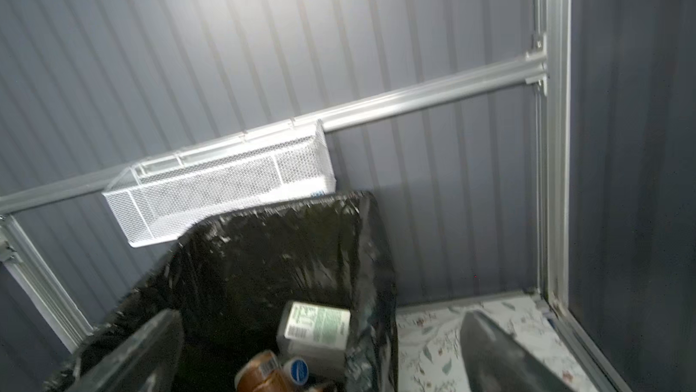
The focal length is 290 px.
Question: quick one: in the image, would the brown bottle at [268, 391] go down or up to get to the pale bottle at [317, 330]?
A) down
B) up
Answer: B

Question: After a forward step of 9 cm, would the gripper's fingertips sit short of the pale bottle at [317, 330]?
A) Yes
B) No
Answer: A

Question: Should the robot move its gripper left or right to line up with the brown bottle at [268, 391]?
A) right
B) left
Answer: B

